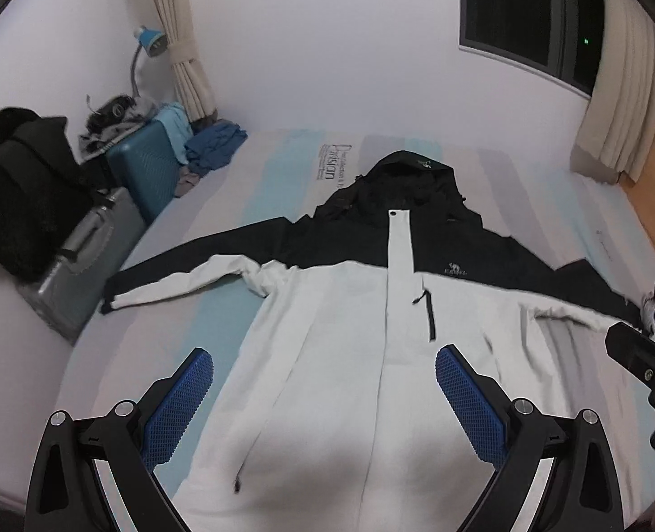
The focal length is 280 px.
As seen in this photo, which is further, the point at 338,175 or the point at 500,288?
the point at 338,175

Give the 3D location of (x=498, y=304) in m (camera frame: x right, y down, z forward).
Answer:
(0.336, 0.073, 0.471)

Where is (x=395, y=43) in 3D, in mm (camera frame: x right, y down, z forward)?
(236, -770, 714)

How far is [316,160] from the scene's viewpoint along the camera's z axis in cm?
85.5

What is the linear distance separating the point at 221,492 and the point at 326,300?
35.9 cm

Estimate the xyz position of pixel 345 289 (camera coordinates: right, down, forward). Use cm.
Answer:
(3.3, 4.3, 50.5)

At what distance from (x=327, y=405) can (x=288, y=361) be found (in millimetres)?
94

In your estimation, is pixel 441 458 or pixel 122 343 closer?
pixel 441 458

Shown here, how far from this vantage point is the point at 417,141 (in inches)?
36.54

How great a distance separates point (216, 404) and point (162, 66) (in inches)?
46.44

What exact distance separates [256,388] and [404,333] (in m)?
0.25

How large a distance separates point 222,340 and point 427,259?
0.43 metres

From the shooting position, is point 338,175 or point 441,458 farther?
point 338,175

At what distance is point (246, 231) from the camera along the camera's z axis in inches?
25.01

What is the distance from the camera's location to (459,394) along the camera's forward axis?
86mm

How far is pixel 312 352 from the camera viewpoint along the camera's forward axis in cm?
42.4

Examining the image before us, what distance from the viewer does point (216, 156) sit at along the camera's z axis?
2.921 feet

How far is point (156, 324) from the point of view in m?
0.47

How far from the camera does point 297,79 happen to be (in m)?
0.86

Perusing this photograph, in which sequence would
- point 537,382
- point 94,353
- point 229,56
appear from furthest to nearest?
point 229,56
point 94,353
point 537,382

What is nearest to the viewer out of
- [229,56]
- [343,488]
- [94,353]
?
[343,488]

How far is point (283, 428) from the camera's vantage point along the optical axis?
1.104 feet

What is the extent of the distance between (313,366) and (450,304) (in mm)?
274
